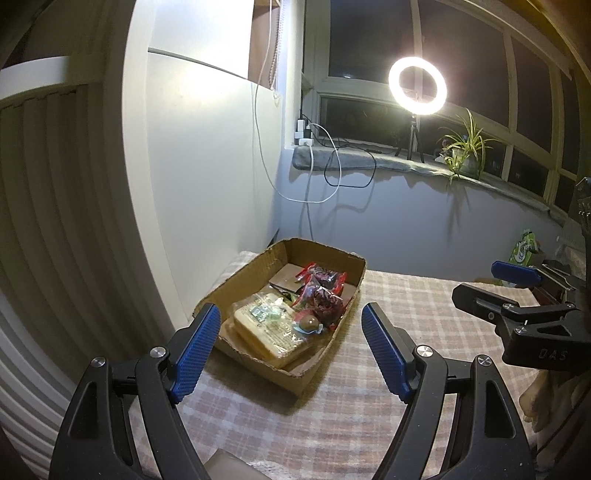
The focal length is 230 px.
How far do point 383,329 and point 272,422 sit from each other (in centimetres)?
20.4

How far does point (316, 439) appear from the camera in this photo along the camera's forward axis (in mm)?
179

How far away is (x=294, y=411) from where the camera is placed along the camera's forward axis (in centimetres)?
21.2

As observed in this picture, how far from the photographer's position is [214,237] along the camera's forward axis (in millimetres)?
420

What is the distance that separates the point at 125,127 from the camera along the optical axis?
15.8 centimetres

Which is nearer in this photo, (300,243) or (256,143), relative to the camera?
(300,243)

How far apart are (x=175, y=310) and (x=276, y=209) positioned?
59.2cm

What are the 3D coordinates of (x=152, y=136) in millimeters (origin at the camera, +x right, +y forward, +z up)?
(-163, 209, 128)

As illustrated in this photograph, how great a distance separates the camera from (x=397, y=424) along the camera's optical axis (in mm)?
184

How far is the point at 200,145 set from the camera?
31.5cm

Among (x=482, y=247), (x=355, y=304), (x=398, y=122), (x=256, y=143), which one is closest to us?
(x=355, y=304)

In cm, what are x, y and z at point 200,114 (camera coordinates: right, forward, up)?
(-14.0, 28.9, 20.3)

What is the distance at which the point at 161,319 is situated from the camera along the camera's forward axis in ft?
0.954

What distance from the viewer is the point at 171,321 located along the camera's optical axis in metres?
0.287

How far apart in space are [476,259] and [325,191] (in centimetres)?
76.2

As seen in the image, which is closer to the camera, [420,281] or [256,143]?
[420,281]

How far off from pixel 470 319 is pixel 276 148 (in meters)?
0.730
